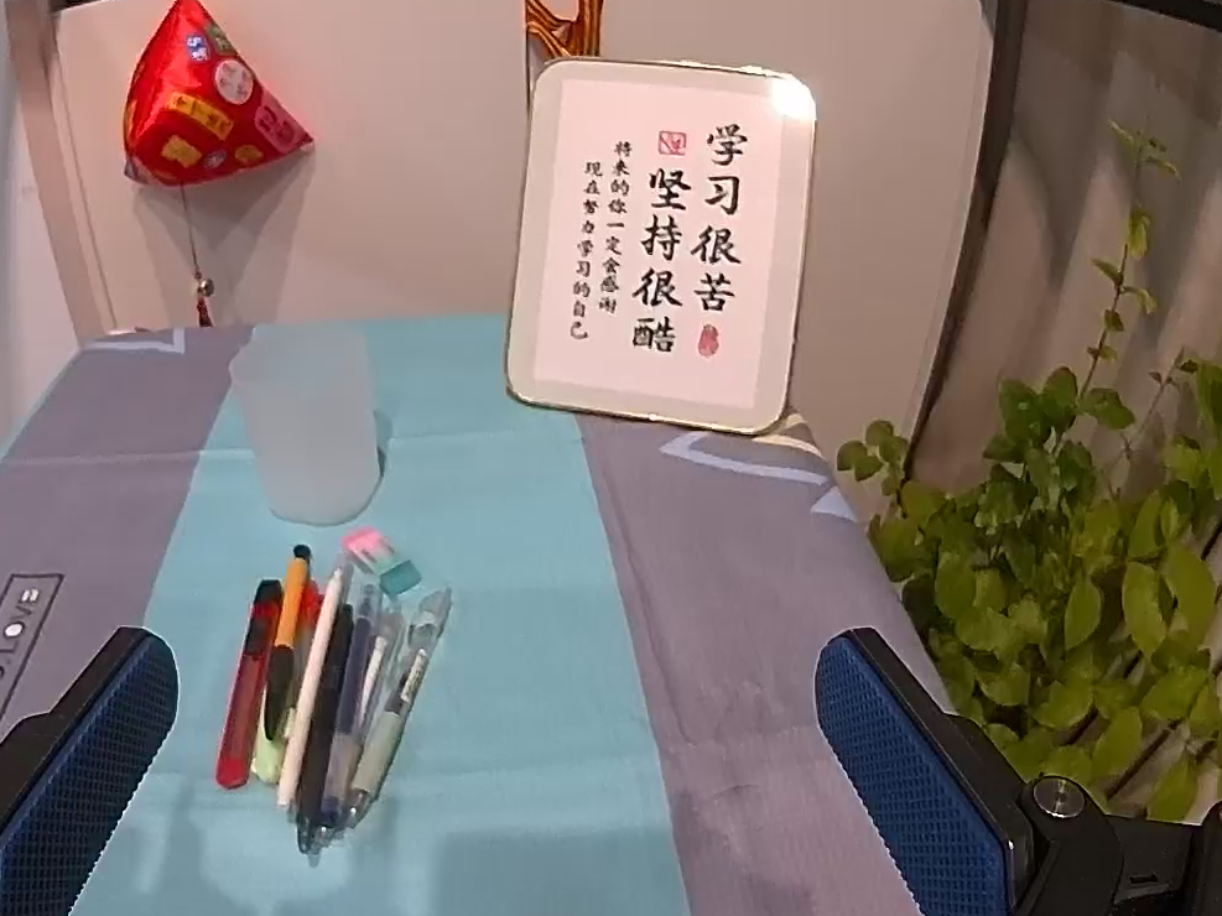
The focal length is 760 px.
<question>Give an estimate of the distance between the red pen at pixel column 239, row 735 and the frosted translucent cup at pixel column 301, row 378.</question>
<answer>about 19.4 centimetres</answer>
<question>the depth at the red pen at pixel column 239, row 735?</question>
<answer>about 30.2 centimetres</answer>
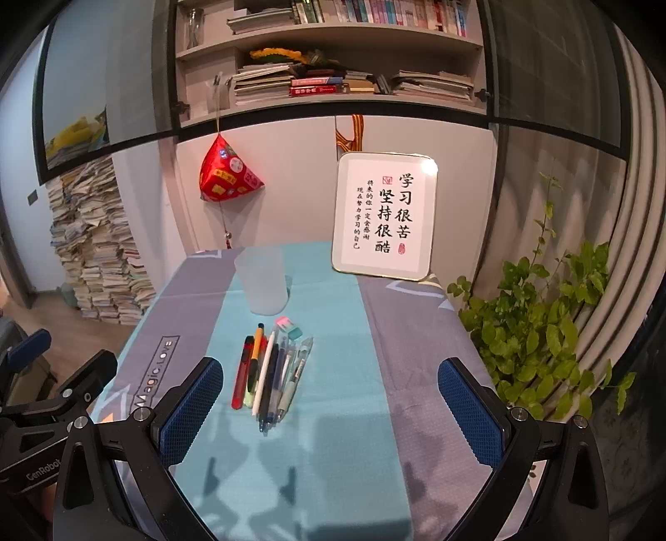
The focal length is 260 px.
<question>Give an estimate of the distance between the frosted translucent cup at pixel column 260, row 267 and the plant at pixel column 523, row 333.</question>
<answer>about 61.2 centimetres</answer>
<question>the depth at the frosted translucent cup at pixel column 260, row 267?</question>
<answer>about 36.0 centimetres</answer>
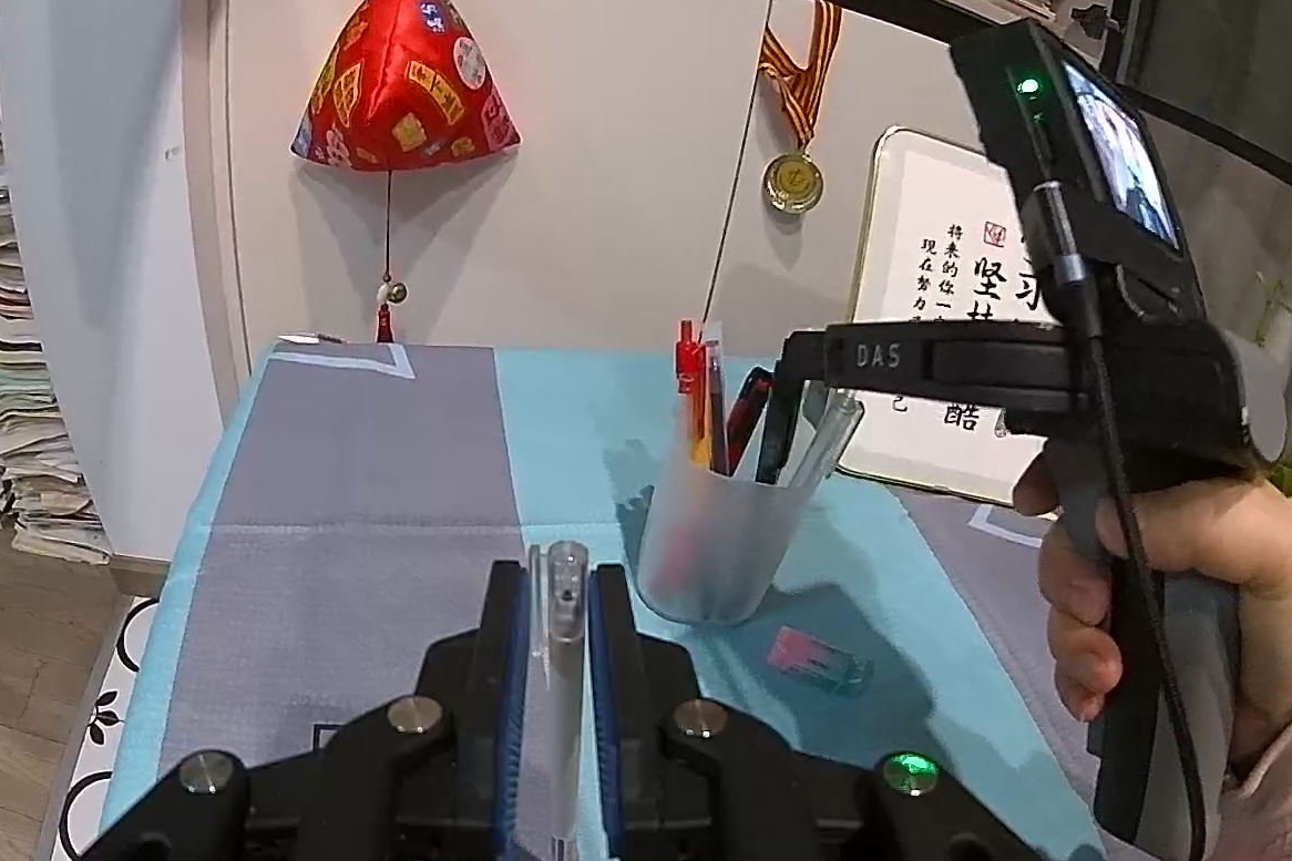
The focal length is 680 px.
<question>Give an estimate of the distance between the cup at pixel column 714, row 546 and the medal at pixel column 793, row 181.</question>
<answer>about 50.1 centimetres</answer>
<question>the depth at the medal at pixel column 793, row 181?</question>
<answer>about 65.1 centimetres</answer>
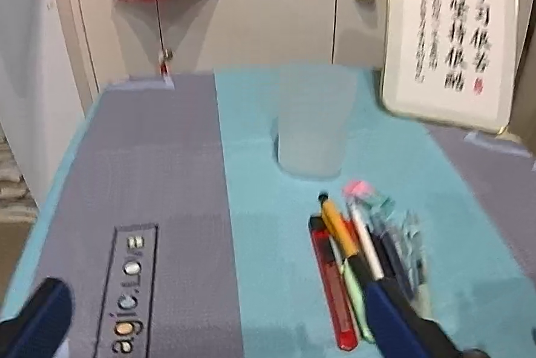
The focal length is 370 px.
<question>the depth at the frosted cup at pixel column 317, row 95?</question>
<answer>about 29.1 centimetres</answer>
